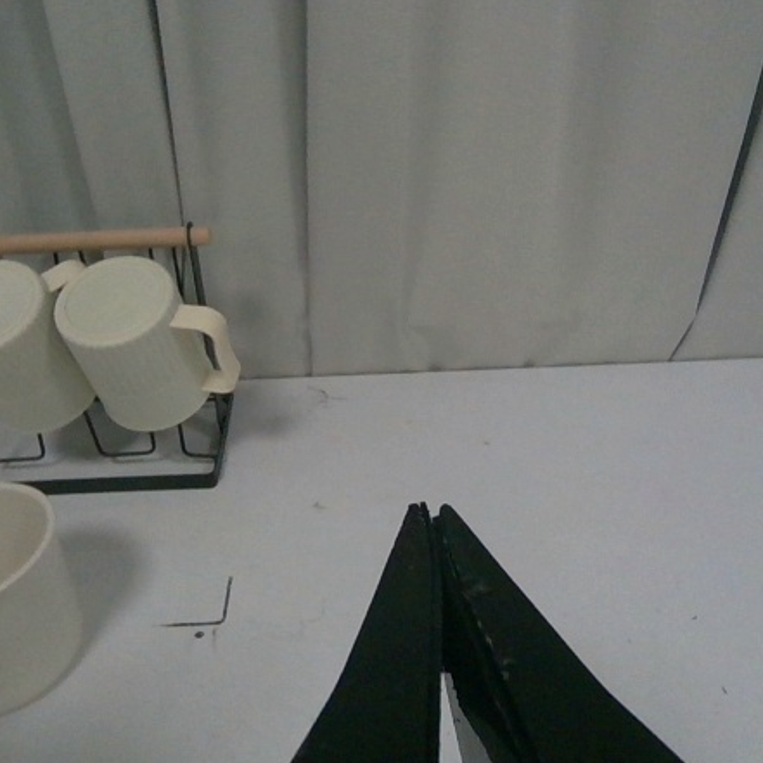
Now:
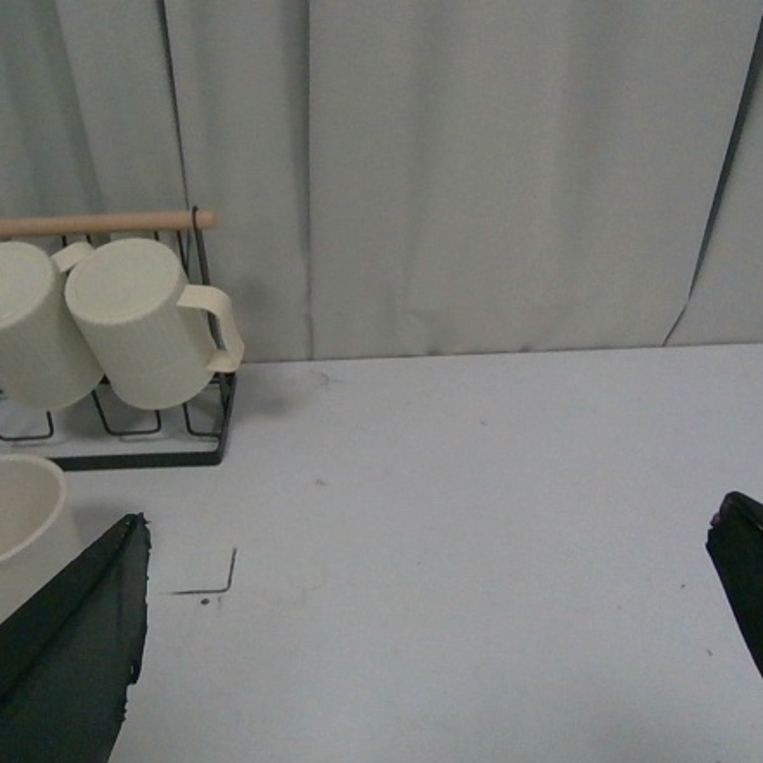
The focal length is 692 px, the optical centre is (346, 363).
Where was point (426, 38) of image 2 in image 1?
[427, 50]
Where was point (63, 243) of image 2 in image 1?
[54, 260]
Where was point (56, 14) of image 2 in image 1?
[46, 26]
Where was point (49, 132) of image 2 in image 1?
[40, 146]
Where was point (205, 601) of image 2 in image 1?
[199, 634]
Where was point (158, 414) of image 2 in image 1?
[152, 435]
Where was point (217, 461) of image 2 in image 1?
[212, 483]
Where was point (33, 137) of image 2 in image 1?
[24, 151]
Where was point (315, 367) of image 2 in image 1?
[314, 384]
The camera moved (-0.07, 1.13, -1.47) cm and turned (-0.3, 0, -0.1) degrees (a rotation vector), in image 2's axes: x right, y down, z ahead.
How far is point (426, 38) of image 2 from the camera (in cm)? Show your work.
In image 1: (427, 50)
Lens distortion: small
Corrected for the turn = (427, 50) rotated by (0.3, 0, 0.1) degrees = (428, 46)
Disparity in y = 46 - 38 = 8 px, too small to triangulate
Depth: about 47.8 cm
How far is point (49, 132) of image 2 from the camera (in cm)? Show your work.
In image 1: (40, 146)
Lens distortion: small
Corrected for the turn = (40, 146) rotated by (0.3, 0, 0.1) degrees = (40, 141)
Disparity in x = 40 - 49 = -9 px, too small to triangulate
Depth: about 51.4 cm
